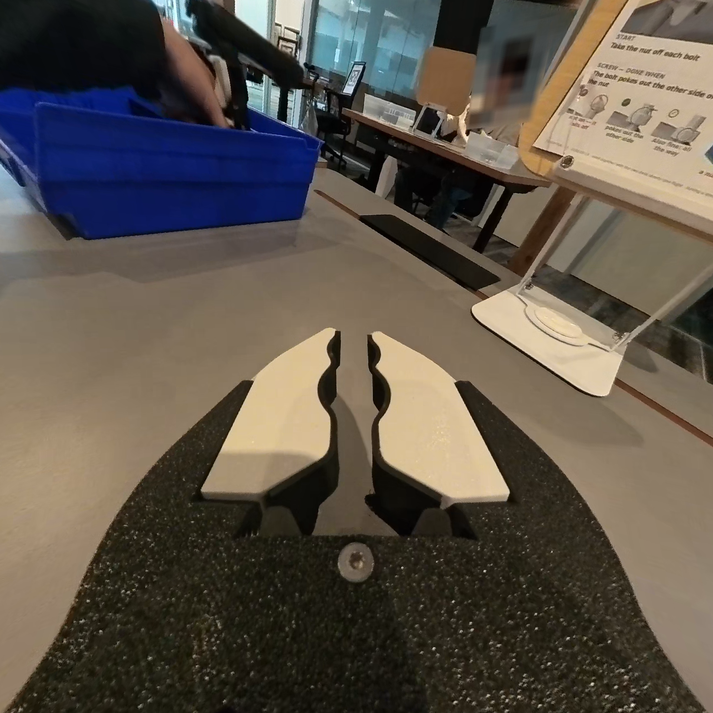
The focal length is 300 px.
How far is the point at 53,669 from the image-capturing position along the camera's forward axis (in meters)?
0.041

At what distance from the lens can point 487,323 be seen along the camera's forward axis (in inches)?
14.02

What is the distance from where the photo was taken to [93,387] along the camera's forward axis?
6.84 inches

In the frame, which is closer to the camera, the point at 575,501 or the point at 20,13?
the point at 575,501

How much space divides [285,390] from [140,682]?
6.1 centimetres

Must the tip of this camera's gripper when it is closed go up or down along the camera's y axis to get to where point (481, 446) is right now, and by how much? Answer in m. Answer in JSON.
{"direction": "down", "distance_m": 0.032}

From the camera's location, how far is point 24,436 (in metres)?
0.146

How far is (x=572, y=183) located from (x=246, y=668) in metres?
0.442

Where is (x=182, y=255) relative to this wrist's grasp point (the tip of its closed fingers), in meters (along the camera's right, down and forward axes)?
(-0.173, -0.091, 0.156)

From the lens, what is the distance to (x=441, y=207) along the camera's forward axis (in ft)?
6.666

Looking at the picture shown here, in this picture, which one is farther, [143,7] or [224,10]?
[224,10]

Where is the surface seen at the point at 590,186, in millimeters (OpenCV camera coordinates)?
(244, -177, 312)

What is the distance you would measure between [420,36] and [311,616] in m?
5.256

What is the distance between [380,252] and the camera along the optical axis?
43.9cm

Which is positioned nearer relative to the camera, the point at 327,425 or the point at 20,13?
the point at 327,425

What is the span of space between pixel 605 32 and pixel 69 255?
552mm

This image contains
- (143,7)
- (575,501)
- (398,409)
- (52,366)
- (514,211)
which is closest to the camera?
(575,501)

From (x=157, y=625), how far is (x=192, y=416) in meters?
0.152

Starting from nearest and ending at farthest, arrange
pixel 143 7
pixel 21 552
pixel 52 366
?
1. pixel 21 552
2. pixel 52 366
3. pixel 143 7

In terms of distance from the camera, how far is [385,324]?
30.4 centimetres

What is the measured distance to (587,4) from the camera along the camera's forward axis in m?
2.558

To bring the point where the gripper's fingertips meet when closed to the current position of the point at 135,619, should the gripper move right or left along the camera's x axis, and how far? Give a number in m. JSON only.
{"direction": "left", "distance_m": 0.031}

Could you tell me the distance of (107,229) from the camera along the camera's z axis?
28.0 cm

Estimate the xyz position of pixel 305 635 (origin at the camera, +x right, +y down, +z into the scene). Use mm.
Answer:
(-7, 38, 41)

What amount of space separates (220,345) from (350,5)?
598.5cm

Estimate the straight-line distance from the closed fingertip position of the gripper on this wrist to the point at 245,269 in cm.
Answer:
21.8

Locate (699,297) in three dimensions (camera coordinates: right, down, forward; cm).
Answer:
(293.4, -50.4, 256.2)
